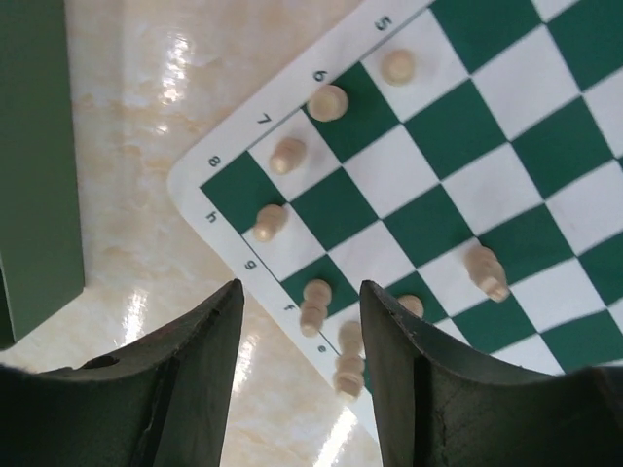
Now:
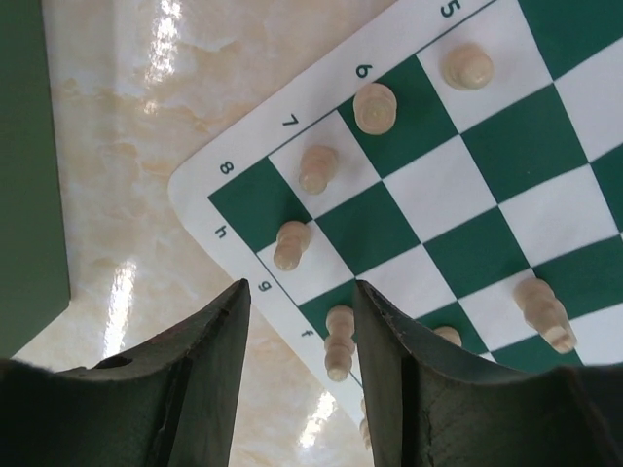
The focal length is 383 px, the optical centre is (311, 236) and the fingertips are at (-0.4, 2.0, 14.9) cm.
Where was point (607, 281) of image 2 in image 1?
[542, 245]
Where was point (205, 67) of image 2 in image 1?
[195, 80]
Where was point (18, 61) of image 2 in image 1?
[48, 80]
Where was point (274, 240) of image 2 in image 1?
[256, 223]
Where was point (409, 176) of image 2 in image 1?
[364, 161]
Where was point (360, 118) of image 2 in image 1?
[320, 114]
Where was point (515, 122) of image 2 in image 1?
[445, 110]
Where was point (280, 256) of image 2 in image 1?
[261, 237]
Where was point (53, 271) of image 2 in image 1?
[70, 258]
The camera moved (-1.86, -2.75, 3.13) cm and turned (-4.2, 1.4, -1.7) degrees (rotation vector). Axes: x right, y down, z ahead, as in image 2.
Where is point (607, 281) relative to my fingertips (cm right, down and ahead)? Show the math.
Match in image 1: (542, 245)
Lens distortion: small
With the camera's turn undone = (542, 245) rotated by (4.2, -1.4, 1.7) degrees = (530, 224)
Disparity in x = 530 − 607 = -77 px
Pixels from centre = 530 − 311 = 219 px
Depth = (focal length × move right − pixels from centre × move ahead) / disparity = (383 × (-1.86) − 219 × 3.13) / (-77) = (-712.38 − 685.47) / (-77) = -1397.85 / (-77) = 18.2 cm
Right of the camera ≈ 14.3 cm
Down from the camera ≈ 2.2 cm
Offset = (right, down, depth) − fingertips = (14.3, 2.2, 18.2) − (-0.4, 2.0, 14.9) = (14.7, 0.2, 3.3) cm
Is that point where the fingertips would close? no
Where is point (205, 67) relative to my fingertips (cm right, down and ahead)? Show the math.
Match in image 1: (195, 80)
Lens distortion: small
With the camera's turn undone = (195, 80) rotated by (4.2, -1.4, 1.7) degrees = (186, 41)
Disparity in y = 41 − 67 = -26 px
Pixels from centre = 41 − 236 = -195 px
Depth = (focal length × move down − pixels from centre × move ahead) / disparity = (383 × (-2.75) − (-195) × 3.13) / (-26) = (-1053.25 − (-610.35)) / (-26) = -442.9 / (-26) = 17.0 cm
Right of the camera = (x − centre x) × depth / focal length = (205 − 311) × 17.0 / 383 = -4.7 cm
Down from the camera = (y − centre y) × depth / focal length = (67 − 236) × 17.0 / 383 = -7.5 cm
Offset = (right, down, depth) − fingertips = (-4.7, -7.5, 17.0) − (-0.4, 2.0, 14.9) = (-4.3, -9.5, 2.1) cm
Is that point where the fingertips would close? no
